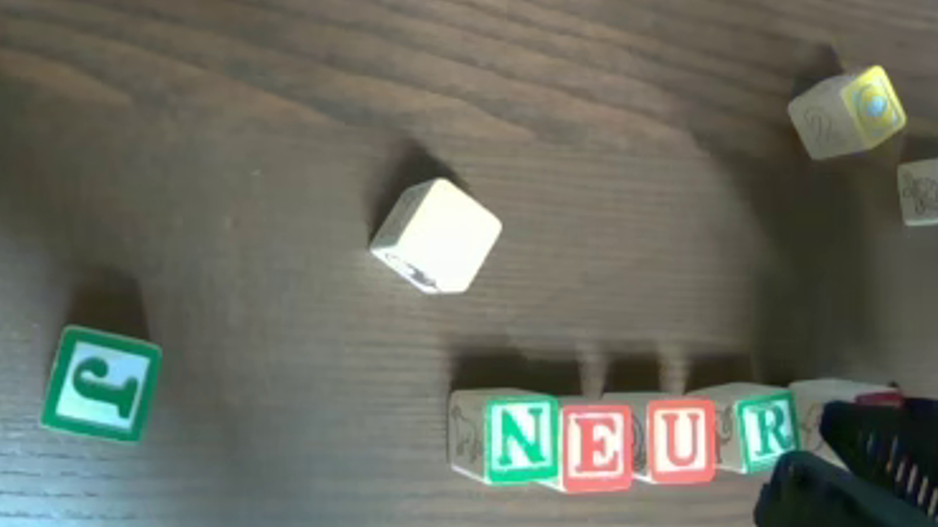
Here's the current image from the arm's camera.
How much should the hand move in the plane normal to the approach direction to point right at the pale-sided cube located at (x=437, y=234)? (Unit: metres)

Right: 0.031m; down: 0.062m.

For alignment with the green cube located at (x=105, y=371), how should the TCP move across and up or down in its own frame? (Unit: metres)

Left: 0.073m; down: 0.081m.

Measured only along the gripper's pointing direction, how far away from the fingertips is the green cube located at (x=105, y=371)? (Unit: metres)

About 0.131m.

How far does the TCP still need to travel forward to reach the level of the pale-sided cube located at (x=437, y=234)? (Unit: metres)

About 0.183m.

